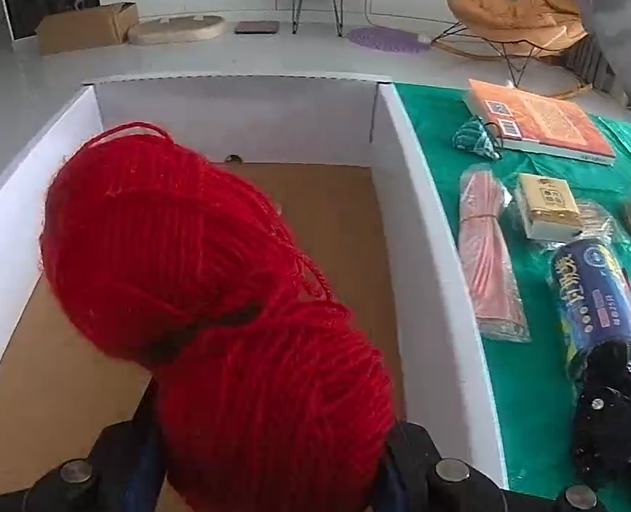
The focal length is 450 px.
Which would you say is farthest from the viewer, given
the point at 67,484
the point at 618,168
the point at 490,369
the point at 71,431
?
the point at 618,168

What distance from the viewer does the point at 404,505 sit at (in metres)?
0.07

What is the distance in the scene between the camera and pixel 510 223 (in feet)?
1.38

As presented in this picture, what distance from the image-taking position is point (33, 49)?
2496 mm

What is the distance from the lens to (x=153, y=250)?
92 mm

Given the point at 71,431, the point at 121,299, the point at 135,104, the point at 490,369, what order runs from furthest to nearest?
the point at 135,104 → the point at 490,369 → the point at 71,431 → the point at 121,299

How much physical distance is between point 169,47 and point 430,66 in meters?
1.46

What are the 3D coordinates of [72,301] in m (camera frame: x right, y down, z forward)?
(-0.057, 0.010, 0.094)

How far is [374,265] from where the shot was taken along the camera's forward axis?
1.221 ft

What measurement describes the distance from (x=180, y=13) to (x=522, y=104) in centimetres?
263.1

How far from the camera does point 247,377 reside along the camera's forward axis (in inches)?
3.33

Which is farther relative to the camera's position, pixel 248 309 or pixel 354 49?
pixel 354 49

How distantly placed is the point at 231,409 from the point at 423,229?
0.20 m

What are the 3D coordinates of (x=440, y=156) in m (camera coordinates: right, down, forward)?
(0.149, -0.117, 0.506)

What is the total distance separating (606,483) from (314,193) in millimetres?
355

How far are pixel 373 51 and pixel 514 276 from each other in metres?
2.23

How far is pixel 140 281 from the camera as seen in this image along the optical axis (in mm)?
91

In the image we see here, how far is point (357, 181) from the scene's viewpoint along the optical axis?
453 millimetres

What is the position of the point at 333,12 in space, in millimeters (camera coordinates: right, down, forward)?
(150, -1521, 2509)

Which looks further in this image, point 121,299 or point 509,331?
point 509,331

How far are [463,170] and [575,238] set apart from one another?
0.528 feet

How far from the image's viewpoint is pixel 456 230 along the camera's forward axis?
40.9 cm

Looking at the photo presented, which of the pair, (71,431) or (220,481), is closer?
(220,481)
